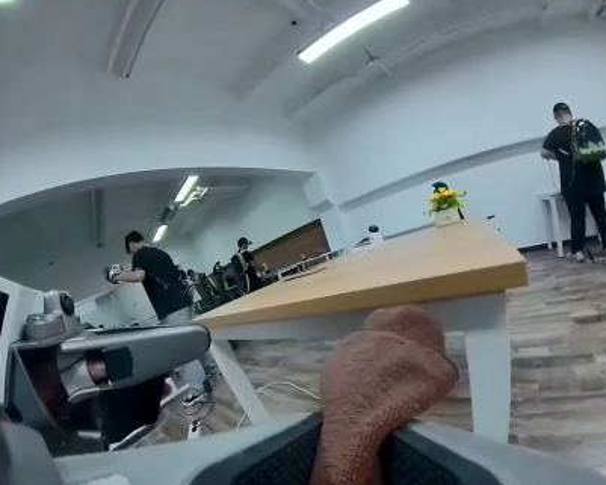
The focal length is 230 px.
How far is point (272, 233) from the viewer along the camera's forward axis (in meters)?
5.176

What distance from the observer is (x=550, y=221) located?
1940mm

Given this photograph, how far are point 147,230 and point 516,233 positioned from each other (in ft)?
26.795

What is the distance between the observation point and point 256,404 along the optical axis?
643 millimetres

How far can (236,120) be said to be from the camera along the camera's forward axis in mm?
3058

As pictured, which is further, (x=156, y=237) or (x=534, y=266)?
(x=156, y=237)

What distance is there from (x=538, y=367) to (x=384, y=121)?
3494 mm

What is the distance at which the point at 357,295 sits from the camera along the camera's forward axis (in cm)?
25.5

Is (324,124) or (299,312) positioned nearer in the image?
(299,312)

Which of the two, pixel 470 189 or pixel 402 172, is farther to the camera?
pixel 402 172

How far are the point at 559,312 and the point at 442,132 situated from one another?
8.770ft

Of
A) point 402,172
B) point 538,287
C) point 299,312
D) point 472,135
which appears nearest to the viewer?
point 299,312

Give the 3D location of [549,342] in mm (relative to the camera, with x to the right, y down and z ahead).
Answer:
(1285, 449, 687)

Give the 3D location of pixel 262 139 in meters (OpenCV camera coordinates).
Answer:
(-0.593, -1.449, 3.285)

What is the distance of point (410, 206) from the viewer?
3.237 meters

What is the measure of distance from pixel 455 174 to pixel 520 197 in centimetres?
92.5

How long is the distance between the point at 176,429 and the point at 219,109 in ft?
11.286

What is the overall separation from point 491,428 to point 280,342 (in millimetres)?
2489

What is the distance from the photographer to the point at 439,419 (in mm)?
634

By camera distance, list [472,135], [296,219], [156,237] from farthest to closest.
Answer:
[156,237] > [296,219] > [472,135]

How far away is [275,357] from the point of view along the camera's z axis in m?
2.041

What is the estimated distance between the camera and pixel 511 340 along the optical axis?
34.31 inches

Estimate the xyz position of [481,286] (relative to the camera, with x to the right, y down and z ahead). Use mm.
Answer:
(158, 32, 163)
